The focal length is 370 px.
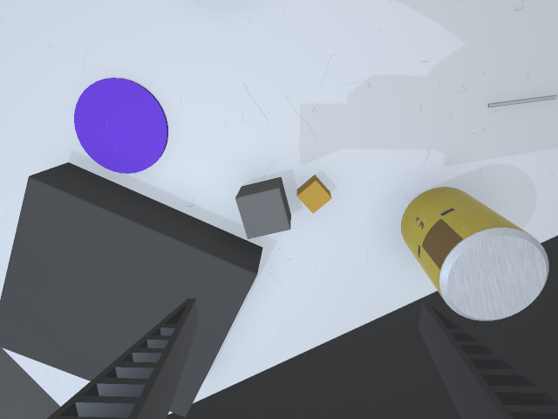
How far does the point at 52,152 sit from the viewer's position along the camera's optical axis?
0.352 metres

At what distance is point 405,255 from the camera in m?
0.371

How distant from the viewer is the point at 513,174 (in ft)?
1.113

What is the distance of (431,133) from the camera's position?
33.1 centimetres

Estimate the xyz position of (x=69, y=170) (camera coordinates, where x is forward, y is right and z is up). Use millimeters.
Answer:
(340, -195, 36)

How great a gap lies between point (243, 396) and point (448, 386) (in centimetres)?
127.5

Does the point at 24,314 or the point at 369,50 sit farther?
the point at 24,314

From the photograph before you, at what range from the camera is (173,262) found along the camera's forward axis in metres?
0.321

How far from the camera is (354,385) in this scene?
122.6 cm

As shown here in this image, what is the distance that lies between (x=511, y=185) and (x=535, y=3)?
5.94 inches

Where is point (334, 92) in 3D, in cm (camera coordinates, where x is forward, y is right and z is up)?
(32.3, 4.9, 10.3)

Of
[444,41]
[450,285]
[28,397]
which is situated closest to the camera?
[450,285]

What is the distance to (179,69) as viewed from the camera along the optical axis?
0.323 meters

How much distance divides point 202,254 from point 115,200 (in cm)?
9.4

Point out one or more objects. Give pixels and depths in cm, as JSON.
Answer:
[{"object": "can", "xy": [473, 254], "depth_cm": 24.9}, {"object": "coaster", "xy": [121, 125], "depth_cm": 33.7}, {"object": "box", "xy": [116, 277], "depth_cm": 32.8}, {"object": "block", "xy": [264, 208], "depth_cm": 31.9}]

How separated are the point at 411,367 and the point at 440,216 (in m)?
1.078

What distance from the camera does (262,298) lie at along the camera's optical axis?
39.5cm

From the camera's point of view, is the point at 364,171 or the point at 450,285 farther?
the point at 364,171
